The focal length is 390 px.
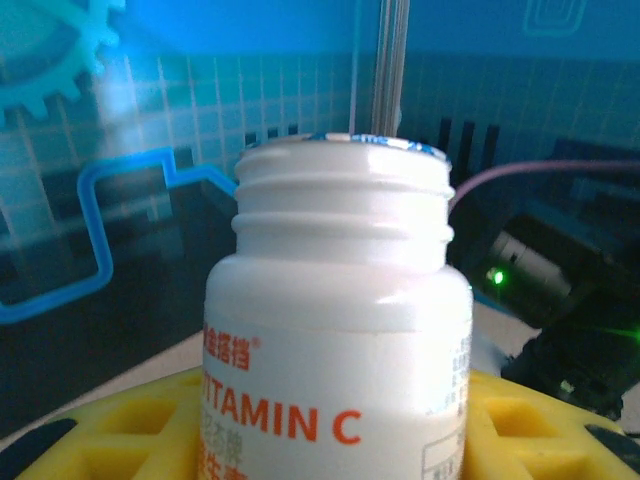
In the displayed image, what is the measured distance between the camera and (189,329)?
1.980 ft

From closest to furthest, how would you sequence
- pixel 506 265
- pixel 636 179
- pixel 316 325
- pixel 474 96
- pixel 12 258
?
pixel 316 325
pixel 506 265
pixel 12 258
pixel 636 179
pixel 474 96

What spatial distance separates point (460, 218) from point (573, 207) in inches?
7.48

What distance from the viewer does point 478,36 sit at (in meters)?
0.62

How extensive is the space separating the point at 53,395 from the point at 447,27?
2.596 feet

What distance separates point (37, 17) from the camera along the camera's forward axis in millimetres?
358

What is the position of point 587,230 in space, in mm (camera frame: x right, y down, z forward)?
(168, -6, 242)

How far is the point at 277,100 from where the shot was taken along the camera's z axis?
592 mm

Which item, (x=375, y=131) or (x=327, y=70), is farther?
(x=375, y=131)

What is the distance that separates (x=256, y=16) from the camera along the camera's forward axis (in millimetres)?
520

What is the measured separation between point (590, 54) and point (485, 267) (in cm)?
48.4

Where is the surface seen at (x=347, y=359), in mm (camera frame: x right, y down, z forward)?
(3, 15, 47)

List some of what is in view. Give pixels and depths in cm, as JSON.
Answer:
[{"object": "bottle", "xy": [340, 330], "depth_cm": 4.7}]

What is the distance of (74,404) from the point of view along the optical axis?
1.618 ft

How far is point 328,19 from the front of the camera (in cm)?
61.3

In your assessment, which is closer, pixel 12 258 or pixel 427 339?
pixel 427 339

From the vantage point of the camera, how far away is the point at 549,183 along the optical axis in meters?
0.62
